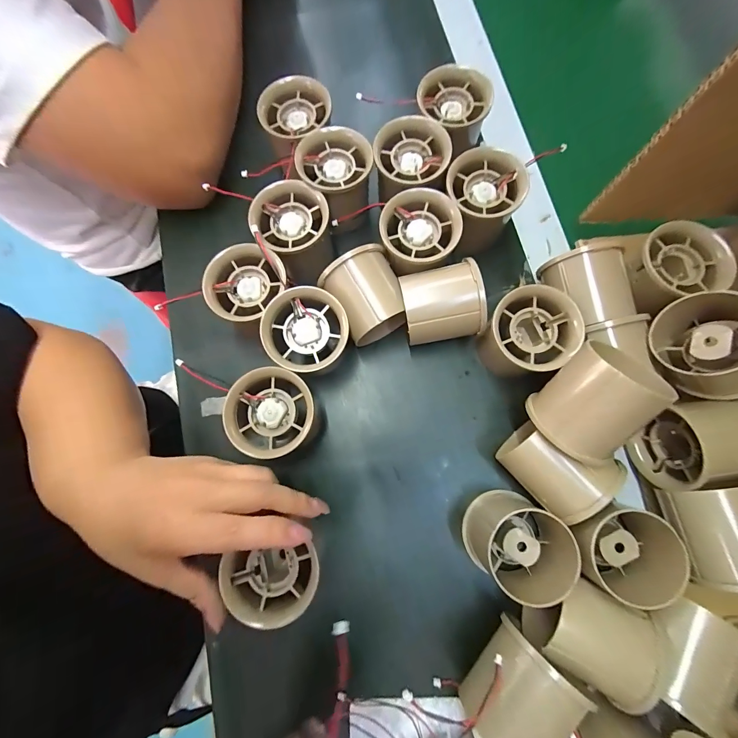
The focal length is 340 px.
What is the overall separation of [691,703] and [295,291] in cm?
30.6

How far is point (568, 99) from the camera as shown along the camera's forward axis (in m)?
0.957

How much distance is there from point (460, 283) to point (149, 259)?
0.498 metres

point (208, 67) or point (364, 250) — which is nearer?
point (364, 250)

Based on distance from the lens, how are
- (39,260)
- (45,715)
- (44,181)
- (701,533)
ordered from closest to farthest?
(701,533) < (45,715) < (44,181) < (39,260)

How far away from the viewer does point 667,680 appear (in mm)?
172

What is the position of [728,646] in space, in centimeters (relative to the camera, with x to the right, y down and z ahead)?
(18.5, 14.3, 17.6)

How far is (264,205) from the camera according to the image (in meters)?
0.247

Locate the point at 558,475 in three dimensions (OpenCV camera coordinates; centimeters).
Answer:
(11.1, 6.3, 20.1)

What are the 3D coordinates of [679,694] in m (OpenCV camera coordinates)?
(0.155, 0.163, 0.171)

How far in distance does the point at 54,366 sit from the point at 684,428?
404mm

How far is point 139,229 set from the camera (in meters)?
0.480

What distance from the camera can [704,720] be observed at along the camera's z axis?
0.552ft

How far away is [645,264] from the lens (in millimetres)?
226

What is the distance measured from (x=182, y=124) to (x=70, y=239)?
1.158 feet

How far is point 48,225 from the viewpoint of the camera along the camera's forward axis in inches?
17.22

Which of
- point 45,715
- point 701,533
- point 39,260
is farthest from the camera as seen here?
point 39,260

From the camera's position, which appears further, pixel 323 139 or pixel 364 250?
pixel 323 139

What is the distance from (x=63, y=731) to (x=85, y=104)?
1.400ft

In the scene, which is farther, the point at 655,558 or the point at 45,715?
the point at 45,715

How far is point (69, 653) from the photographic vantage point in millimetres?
262

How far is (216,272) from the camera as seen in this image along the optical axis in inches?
9.29

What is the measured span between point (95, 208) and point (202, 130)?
28.8cm
